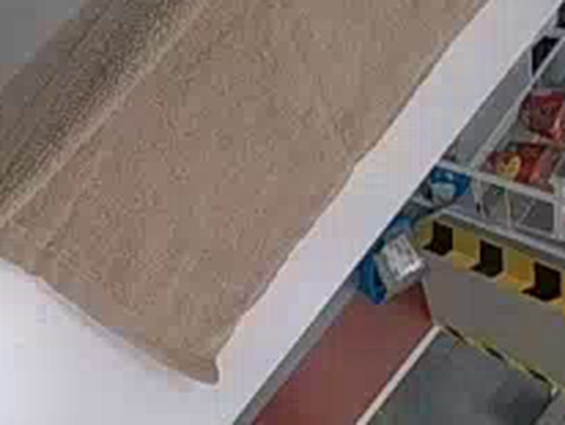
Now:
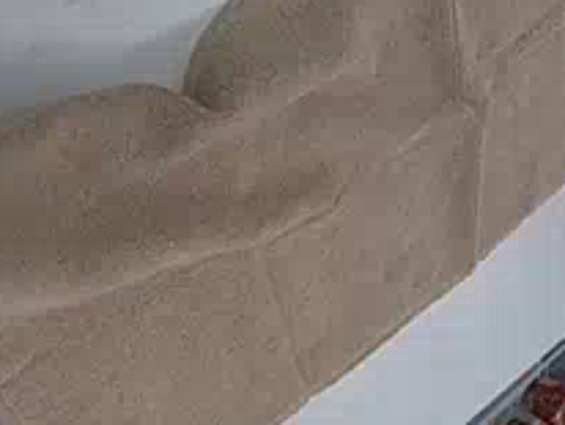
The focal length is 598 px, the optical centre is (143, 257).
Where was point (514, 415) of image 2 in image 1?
[511, 137]
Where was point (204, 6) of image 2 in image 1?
out of view
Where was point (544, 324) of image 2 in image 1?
out of view
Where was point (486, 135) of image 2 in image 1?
out of view
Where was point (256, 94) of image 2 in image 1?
out of view
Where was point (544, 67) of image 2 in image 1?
out of view
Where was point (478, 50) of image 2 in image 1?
out of view
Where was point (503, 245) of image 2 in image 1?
out of view
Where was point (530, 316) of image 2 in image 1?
out of view
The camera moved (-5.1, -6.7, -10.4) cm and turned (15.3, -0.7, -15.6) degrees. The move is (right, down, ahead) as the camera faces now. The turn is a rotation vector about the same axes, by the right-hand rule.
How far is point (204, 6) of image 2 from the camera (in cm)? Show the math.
Match in image 1: out of view, so can't triangulate
Depth by eye ≈ 30.1 cm
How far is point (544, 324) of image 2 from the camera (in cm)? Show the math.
Match in image 1: out of view, so can't triangulate
Depth by eye ≈ 62.0 cm
